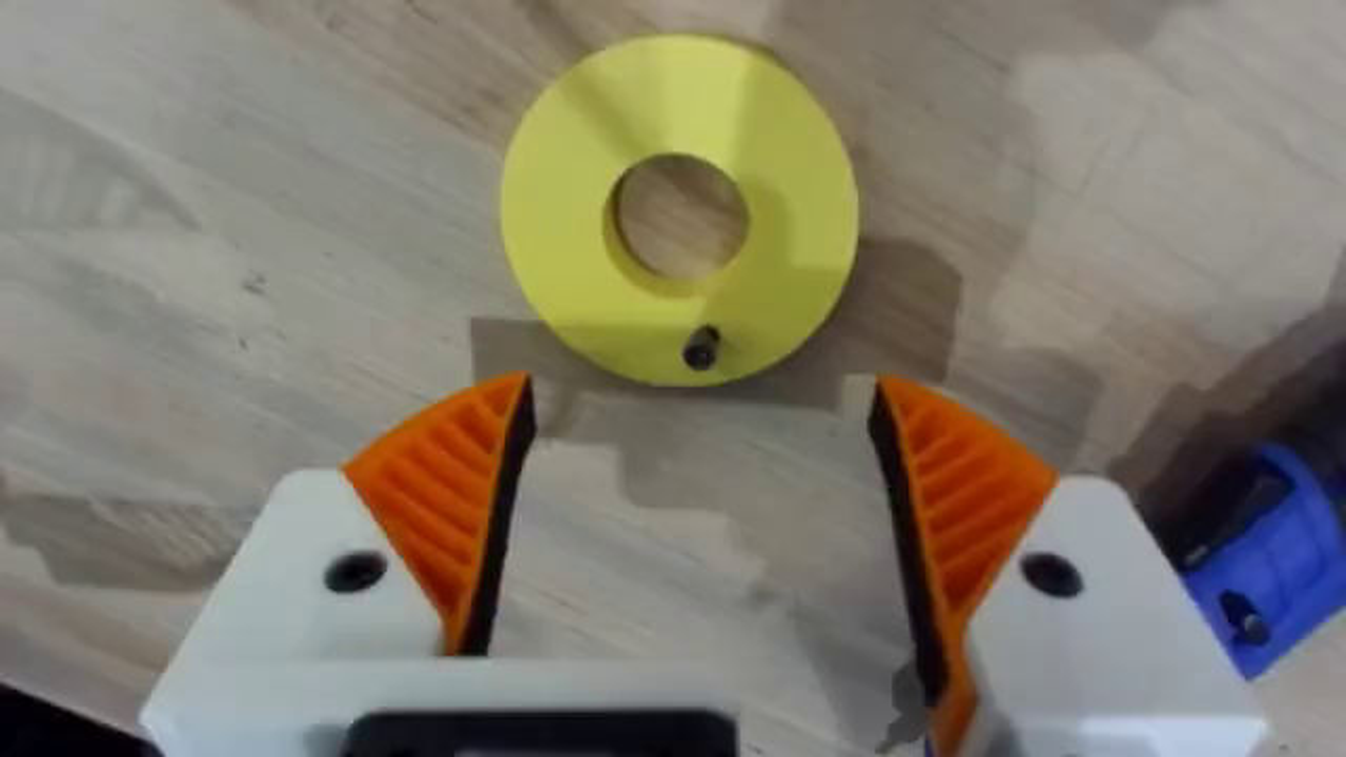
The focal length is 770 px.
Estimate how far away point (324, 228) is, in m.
0.215
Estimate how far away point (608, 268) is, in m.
0.197
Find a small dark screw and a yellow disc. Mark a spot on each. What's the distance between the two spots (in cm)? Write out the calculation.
Small dark screw: at (703, 343), depth ~ 19.2 cm
Yellow disc: at (680, 93), depth ~ 17.6 cm
Difference in the image plane ~ 5.7 cm
Depth difference = 19.2 - 17.6 = 1.6 cm
Distance = sqrt(difference in the image plane**2 + depth difference**2) = sqrt(5.7**2 + 1.6**2) = 5.9 cm
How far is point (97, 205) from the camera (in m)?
0.218
